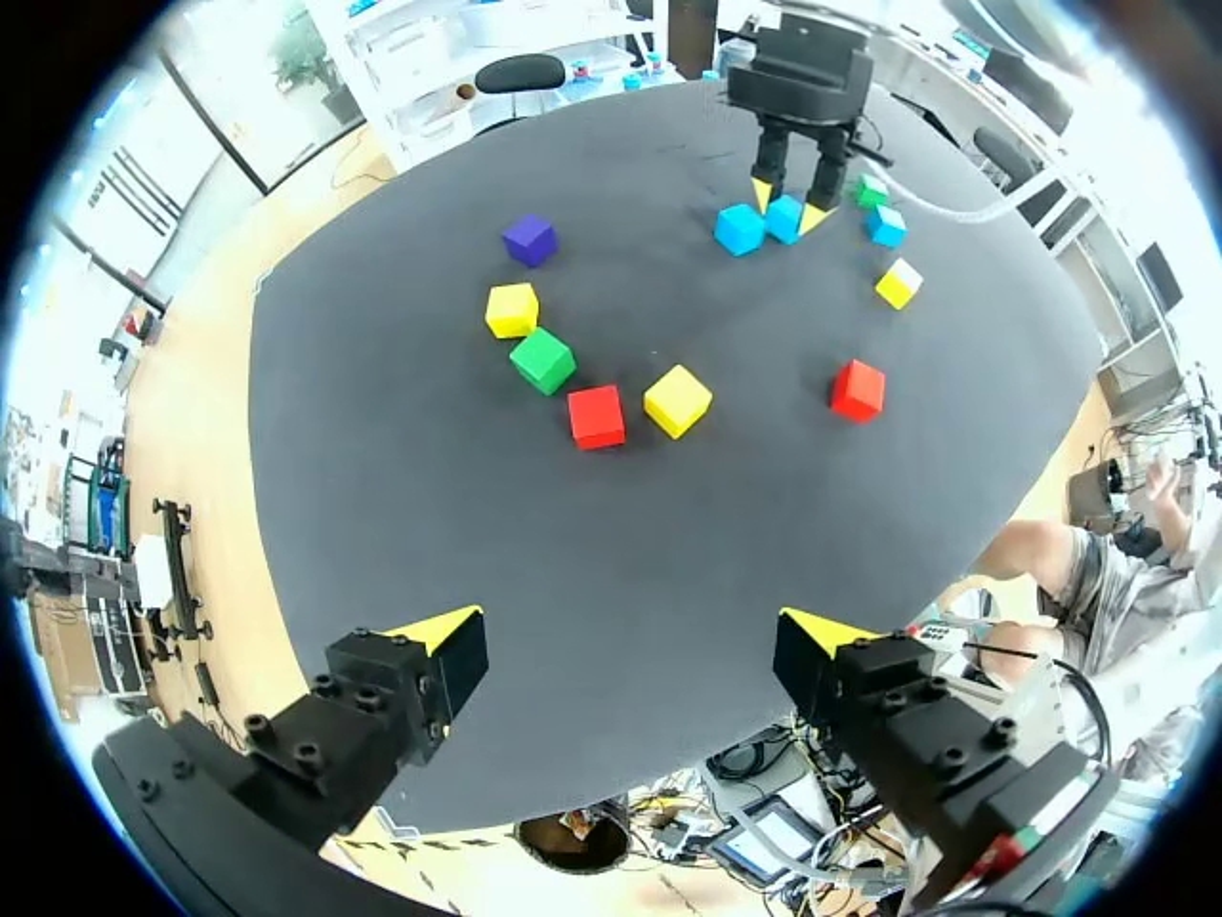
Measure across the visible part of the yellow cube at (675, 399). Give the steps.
Physical span ≈ 3.3 cm
Endpoints: (657, 381), (695, 418)
Span in the image = √((695 - 657)² + (418 - 381)²) = 53 px
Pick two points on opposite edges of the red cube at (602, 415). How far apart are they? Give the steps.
Physical span ≈ 3.0 cm
Endpoints: (572, 421), (621, 413)
Span in the image = √((621 - 572)² + (421 - 413)²) = 50 px
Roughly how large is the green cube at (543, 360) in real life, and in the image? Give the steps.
Physical span ≈ 3.2 cm
Endpoints: (526, 378), (562, 343)
Span in the image = √((562 - 526)² + (378 - 343)²) = 50 px
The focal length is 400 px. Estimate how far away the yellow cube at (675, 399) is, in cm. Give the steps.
Depth = focal length · physical span / span in the image = 400 · 3.3 / 53 = 24.9 cm
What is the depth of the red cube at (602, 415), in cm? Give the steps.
Depth = focal length · physical span / span in the image = 400 · 3.0 / 50 = 24.0 cm
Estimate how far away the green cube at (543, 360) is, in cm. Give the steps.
Depth = focal length · physical span / span in the image = 400 · 3.2 / 50 = 25.6 cm
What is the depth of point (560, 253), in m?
0.30
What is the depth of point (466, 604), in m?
0.25
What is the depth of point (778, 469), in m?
0.26
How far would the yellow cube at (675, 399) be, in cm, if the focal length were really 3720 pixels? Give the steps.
Depth = focal length · physical span / span in the image = 3720 · 3.3 / 53 = 231.6 cm
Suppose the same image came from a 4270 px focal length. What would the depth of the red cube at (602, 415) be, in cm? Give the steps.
Depth = focal length · physical span / span in the image = 4270 · 3.0 / 50 = 256.2 cm
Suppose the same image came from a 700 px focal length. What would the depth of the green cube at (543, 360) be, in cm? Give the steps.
Depth = focal length · physical span / span in the image = 700 · 3.2 / 50 = 44.8 cm
